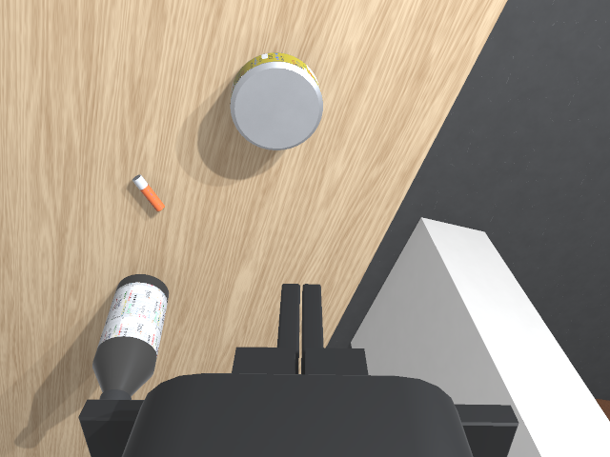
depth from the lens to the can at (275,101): 42cm
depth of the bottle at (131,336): 50cm
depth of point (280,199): 53cm
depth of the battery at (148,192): 50cm
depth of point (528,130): 156cm
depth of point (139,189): 50cm
